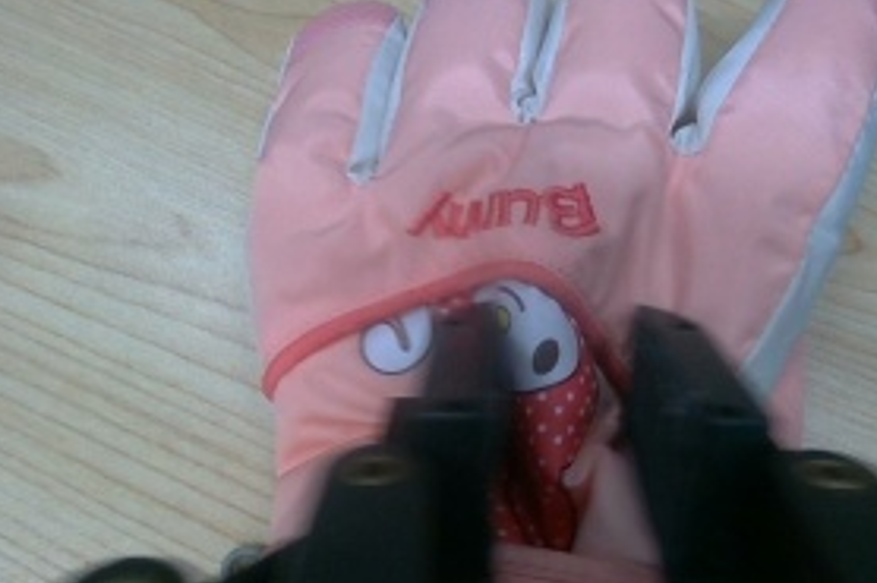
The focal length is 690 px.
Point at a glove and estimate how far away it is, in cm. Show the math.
Location: (512, 165)
Endpoints: (250, 232), (830, 262)
Size in pixels = sqrt((830 - 250)^2 + (262 - 232)^2) = 581 px
True size: about 9.4 cm
Distance from the camera = focal length * true size / size in pixels = 690 * 9.4 / 581 = 11.2 cm
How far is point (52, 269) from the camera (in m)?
0.135
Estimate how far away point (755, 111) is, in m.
0.113
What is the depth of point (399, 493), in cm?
6.8
